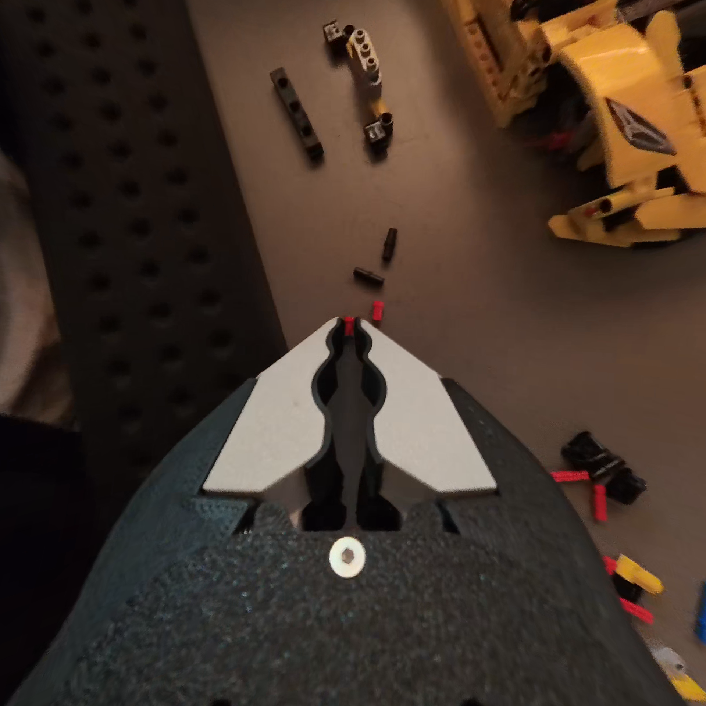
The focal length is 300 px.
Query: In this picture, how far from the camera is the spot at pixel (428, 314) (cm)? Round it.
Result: 15
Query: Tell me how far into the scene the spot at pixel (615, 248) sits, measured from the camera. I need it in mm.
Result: 147
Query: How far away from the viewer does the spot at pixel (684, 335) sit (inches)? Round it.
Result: 6
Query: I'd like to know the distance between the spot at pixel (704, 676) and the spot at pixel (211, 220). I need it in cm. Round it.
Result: 30
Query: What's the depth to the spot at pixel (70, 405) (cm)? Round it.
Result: 16
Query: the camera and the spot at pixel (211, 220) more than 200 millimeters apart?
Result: No.
